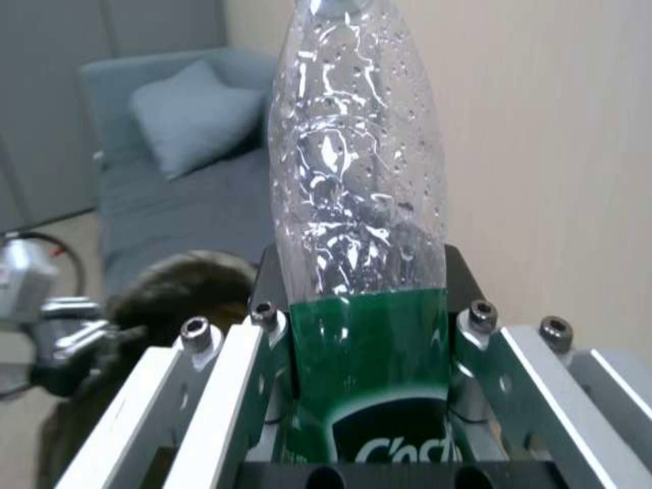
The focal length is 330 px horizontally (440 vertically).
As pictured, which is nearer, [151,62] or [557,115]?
[557,115]

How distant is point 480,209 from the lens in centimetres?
76.9

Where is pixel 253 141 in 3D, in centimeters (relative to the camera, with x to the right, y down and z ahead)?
(-31.5, -33.4, 141.3)

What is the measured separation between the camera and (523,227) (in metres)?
0.692

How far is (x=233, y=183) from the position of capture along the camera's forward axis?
3.860 ft

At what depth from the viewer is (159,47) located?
5.612ft

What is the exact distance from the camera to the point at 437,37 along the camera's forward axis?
0.725 meters

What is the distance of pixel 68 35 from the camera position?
1495mm

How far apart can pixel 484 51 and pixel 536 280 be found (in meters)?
0.373

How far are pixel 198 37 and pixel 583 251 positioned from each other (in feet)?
6.180

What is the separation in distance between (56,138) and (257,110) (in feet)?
3.468

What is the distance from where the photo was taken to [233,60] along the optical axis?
150.2 centimetres

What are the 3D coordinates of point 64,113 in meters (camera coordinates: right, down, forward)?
(-1.263, -0.478, 1.577)

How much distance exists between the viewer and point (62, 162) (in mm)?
1633

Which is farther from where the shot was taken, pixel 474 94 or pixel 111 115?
pixel 111 115

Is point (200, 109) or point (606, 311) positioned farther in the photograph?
point (200, 109)

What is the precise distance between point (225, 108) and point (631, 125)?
122.3 cm
